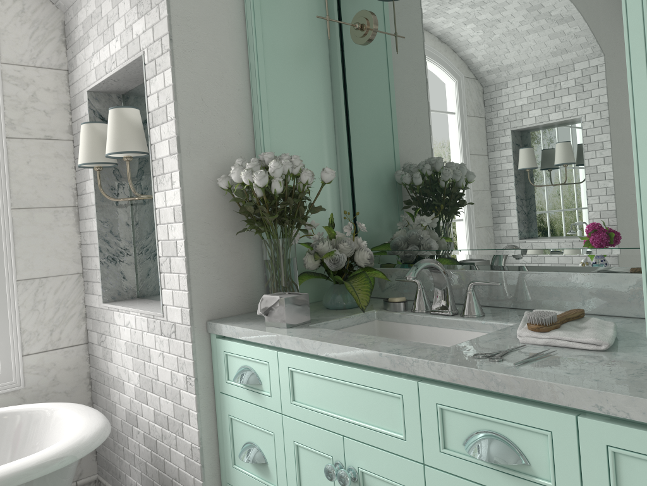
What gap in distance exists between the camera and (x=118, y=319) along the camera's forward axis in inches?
107

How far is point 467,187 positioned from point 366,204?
539 millimetres

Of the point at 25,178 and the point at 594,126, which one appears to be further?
the point at 25,178

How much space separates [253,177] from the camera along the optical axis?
2016 mm

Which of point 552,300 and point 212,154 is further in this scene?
point 212,154

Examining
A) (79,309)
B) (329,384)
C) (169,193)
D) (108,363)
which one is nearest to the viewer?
(329,384)

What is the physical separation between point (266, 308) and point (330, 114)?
1052 millimetres

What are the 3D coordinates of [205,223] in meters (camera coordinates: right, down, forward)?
(-0.47, 0.02, 2.23)

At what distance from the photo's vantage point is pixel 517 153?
196 cm

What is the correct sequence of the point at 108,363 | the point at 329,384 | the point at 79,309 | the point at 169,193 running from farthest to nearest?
the point at 79,309 → the point at 108,363 → the point at 169,193 → the point at 329,384

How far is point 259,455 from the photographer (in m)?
1.98

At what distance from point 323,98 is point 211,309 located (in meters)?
1.09

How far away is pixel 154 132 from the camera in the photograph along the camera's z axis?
2.31 metres

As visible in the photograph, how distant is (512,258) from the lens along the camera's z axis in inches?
77.9

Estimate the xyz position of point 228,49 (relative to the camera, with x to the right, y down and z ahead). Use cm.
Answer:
(-40, -71, 234)

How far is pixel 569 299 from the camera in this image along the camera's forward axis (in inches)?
72.1

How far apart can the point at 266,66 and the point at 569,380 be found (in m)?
1.75

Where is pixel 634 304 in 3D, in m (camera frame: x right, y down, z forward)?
(0.93, 0.26, 1.68)

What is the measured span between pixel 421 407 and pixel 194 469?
1.21m

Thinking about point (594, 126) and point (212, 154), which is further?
point (212, 154)

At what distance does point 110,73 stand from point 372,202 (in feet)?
4.44

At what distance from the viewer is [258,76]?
2362 mm

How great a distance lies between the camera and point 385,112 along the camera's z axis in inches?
94.9
